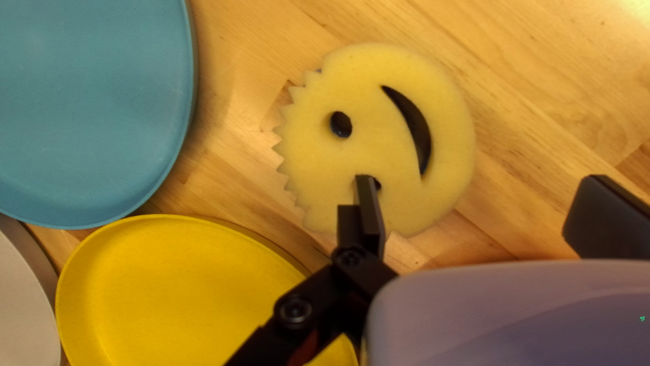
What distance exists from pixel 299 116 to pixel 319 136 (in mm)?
14

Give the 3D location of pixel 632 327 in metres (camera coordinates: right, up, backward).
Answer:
(0.055, -0.025, -0.065)

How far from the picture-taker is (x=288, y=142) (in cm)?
18.5

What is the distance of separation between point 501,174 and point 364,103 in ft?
0.32

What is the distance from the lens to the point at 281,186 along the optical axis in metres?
0.24

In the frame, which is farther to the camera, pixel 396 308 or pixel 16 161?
pixel 16 161

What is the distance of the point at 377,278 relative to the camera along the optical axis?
9.5 cm

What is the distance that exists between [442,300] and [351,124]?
4.75 inches

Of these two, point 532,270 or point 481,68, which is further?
point 481,68

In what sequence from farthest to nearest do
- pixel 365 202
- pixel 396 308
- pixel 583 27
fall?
pixel 583 27, pixel 365 202, pixel 396 308

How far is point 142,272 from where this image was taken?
0.29 meters

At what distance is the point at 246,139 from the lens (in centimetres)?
23.3

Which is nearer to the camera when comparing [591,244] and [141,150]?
[591,244]

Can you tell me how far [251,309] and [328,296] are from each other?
19.8 cm

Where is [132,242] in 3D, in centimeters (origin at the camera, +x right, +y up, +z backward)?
(-14.9, -4.1, -27.8)

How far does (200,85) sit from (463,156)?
6.44 inches

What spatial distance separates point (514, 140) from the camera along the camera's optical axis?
199 mm

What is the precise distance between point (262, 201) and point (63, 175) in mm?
156

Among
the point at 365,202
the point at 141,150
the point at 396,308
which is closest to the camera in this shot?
the point at 396,308

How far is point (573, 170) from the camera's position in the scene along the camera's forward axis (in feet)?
0.65

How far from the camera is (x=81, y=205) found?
0.27 metres

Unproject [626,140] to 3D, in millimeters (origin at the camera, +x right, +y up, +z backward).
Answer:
(157, 25, -187)

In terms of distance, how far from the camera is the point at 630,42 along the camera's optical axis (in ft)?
0.57
